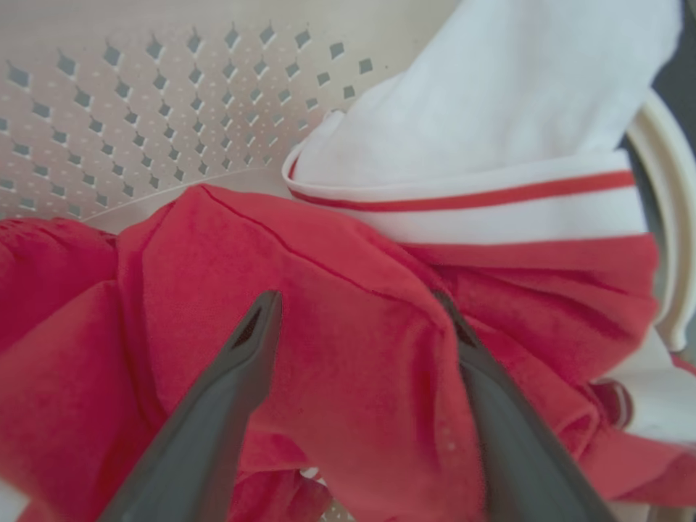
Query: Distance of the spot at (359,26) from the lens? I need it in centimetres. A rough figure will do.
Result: 11
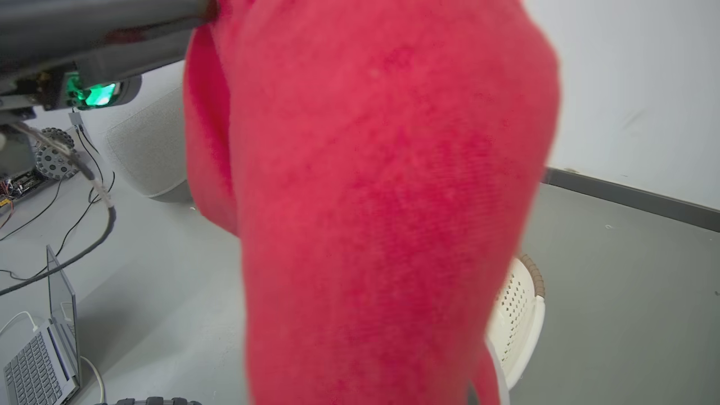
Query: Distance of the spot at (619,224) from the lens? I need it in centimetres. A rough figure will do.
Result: 52
